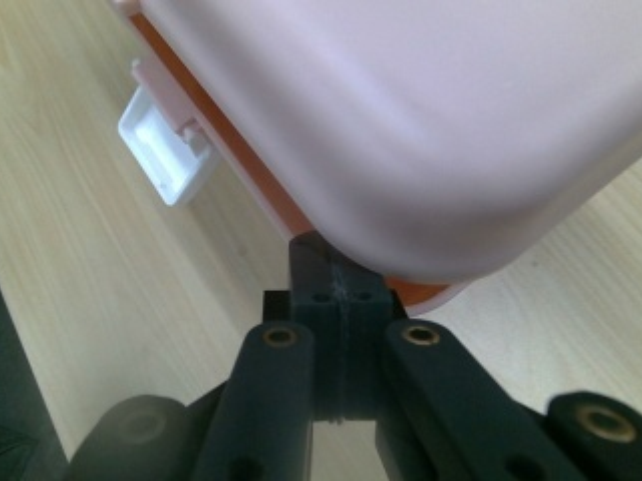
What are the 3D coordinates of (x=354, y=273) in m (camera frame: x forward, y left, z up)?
(0.093, -0.007, -0.007)

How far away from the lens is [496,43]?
0.09 metres

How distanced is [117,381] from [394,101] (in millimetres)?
242

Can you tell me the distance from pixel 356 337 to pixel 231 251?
188 millimetres

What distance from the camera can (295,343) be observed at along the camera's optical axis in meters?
0.07

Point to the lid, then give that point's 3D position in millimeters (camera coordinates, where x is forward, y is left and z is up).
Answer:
[422, 111], at (80, -18, 23)

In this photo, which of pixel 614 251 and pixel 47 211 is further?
pixel 47 211

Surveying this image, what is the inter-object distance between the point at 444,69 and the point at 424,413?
0.200ft

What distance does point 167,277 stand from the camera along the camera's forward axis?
0.26 meters

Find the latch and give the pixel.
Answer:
[167,151]

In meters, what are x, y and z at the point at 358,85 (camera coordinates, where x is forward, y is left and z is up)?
(0.082, -0.007, 0.029)

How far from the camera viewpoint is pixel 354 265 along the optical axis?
0.10m

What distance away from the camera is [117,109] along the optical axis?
29.6cm

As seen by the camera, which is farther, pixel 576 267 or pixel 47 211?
pixel 47 211

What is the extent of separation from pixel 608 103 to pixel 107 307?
26.6 cm

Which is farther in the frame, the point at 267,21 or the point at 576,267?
the point at 576,267

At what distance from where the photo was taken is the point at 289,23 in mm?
87

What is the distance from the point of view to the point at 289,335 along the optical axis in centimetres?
7.5

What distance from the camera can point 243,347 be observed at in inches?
2.79
